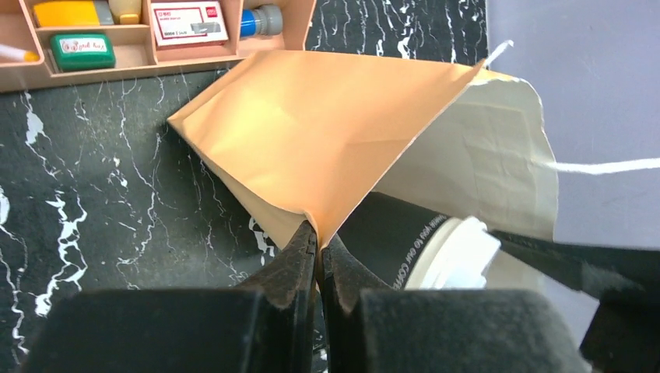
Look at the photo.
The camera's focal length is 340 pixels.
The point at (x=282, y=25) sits 38.5 cm from the camera.
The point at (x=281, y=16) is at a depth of 38.0 cm.
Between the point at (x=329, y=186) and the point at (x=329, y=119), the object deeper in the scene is the point at (x=329, y=119).
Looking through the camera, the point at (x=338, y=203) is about 14.0 cm away.
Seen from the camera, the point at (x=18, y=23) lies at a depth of 27.3 cm.
